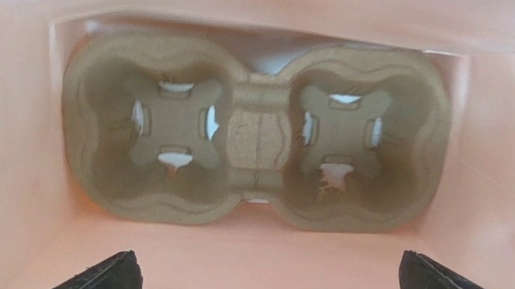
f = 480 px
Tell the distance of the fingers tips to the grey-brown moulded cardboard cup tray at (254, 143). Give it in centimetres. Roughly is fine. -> I'd put it at 13 cm.
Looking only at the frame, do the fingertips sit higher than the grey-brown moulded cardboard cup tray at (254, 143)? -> No.
